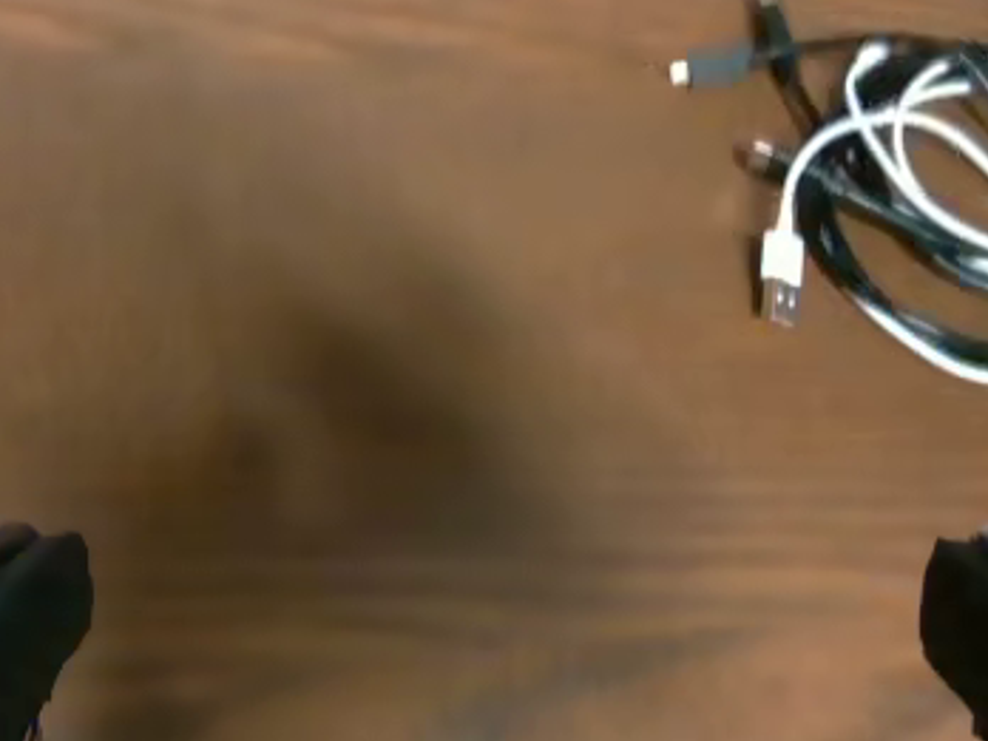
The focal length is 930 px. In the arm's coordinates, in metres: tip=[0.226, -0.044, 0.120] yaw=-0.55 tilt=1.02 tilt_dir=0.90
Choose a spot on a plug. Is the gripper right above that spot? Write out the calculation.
Plug: at (785, 251)
Going straight down, the gripper lands at: (393, 710)
Error right in the picture: about 0.108 m
Error up in the picture: about 0.127 m
Picture right, in the arm's axes = (cos(yaw), sin(yaw)) = (cos(-0.55), sin(-0.55)) = (0.853, -0.523)
Picture up, in the arm's axes = (-sin(yaw), cos(yaw)) = (0.523, 0.853)
Move = error right * picture right + error up * picture up = 0.108 * (0.853, -0.523) + 0.127 * (0.523, 0.853) = (0.159, 0.052) m
Target = tip + move = (0.226, -0.044) + (0.159, 0.052) = (0.385, 0.008) m
Length of the move = sqrt(0.159^2 + 0.052^2) = 0.167 m
Lined up (within 0.02 m)? 0.167 >= 0.02, so no
